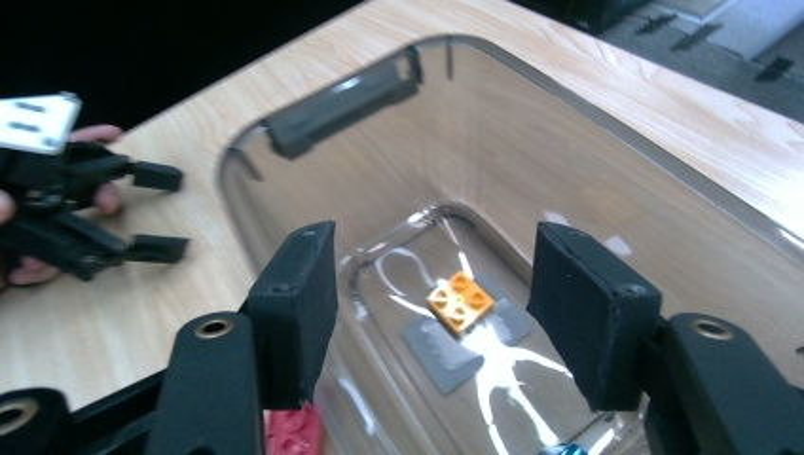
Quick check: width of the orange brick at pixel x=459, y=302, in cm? 3.4 cm
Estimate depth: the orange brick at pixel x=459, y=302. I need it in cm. 26.9 cm
